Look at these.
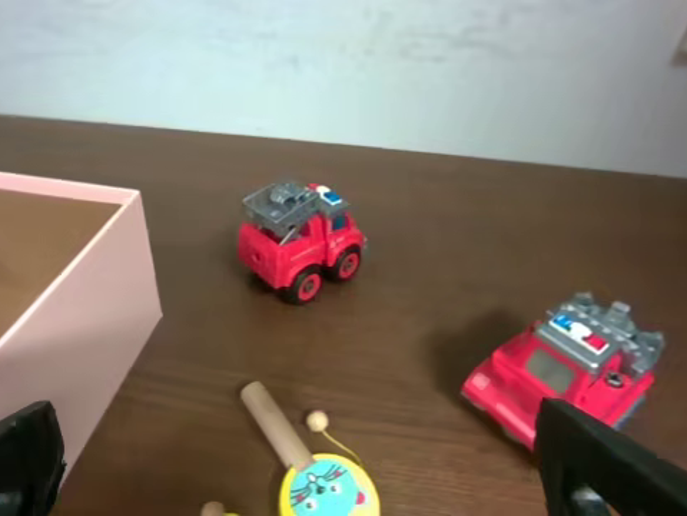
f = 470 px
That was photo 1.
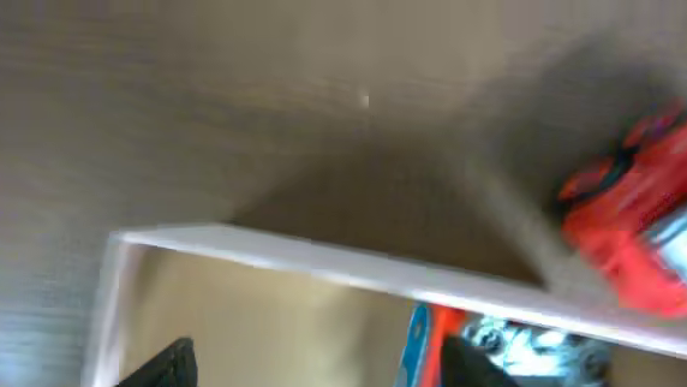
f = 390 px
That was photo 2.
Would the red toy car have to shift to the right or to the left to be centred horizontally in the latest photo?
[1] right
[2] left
2
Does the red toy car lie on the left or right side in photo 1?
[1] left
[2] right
2
